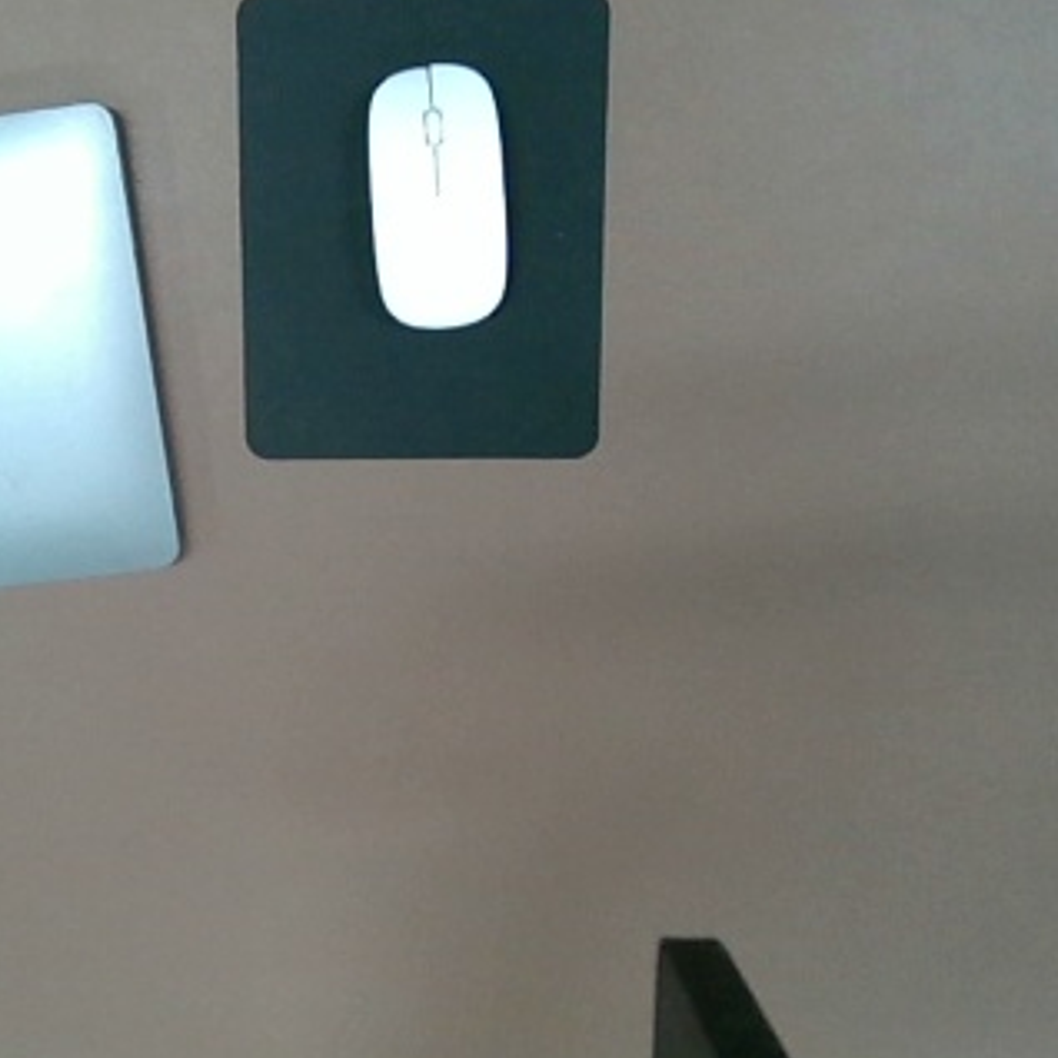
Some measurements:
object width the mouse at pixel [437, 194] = 58 millimetres
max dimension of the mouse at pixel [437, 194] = 113 millimetres
